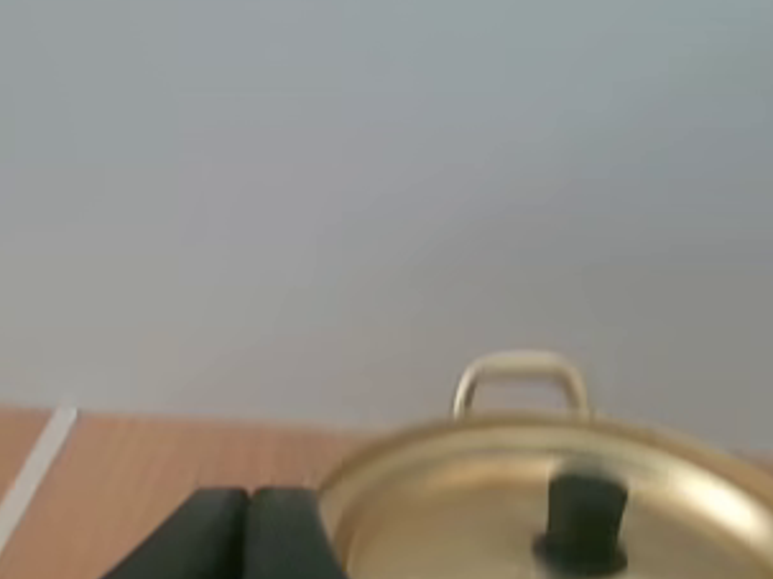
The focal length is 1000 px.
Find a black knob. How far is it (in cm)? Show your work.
Position in the image: (577, 547)
Opposite edges: (579, 578), (583, 471)
Apparent size = √((583 - 579)² + (578 - 471)²) = 107 px
True size ≈ 3.0 cm
Depth = focal length · true size / apparent size = 1000 · 3.0 / 107 = 28.0 cm
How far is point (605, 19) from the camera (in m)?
0.423
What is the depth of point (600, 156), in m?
0.448
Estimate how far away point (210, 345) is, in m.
0.493
